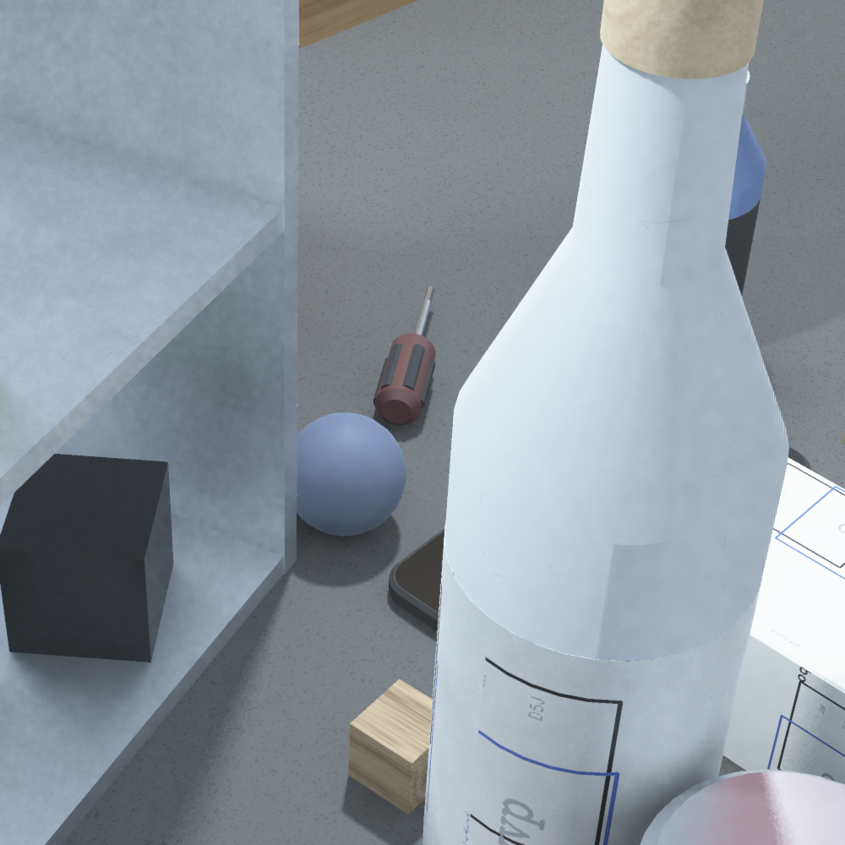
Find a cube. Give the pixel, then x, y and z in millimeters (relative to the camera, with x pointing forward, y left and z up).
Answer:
(393, 746), at (567, 9, -96)

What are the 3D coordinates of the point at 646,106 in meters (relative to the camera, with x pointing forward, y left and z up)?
(0.363, -0.043, 0.060)

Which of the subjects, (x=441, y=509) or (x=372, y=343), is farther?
(x=372, y=343)

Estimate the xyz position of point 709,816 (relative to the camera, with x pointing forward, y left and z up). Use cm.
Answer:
(44.3, -6.7, -9.2)

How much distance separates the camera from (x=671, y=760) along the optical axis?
0.454 meters

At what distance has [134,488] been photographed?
1.983 ft

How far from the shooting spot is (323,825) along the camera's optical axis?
1.880 ft

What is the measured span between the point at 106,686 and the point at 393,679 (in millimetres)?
92

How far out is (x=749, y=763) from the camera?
593 mm

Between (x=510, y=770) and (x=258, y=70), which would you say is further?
(x=258, y=70)

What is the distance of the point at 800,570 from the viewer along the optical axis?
586 mm

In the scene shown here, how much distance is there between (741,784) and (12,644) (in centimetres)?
25.9

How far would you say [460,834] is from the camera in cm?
48.8

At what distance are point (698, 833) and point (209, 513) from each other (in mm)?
263

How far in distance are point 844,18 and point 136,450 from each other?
51.0 cm

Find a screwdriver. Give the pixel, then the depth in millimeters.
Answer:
(407, 373), 713 millimeters

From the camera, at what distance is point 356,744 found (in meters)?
0.576

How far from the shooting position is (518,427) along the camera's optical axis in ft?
1.333

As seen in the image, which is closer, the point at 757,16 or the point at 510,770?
the point at 757,16
